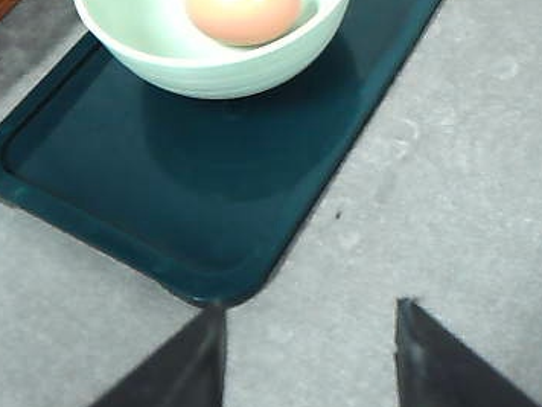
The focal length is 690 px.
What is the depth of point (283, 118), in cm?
34.0
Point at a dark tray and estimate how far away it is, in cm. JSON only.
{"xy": [219, 191], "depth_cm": 31.9}
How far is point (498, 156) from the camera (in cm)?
32.2
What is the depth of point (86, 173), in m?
0.331
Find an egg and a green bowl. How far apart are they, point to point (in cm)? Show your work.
Egg: pixel (244, 2), depth ≈ 33.2 cm
Green bowl: pixel (151, 23), depth ≈ 35.6 cm
Offset across the image ≈ 5.1 cm
Depth offset = 35.6 − 33.2 = 2.4 cm
Straight-line distance = √(offset across the image² + depth offset²) = √(5.1² + 2.4²) = 5.6 cm
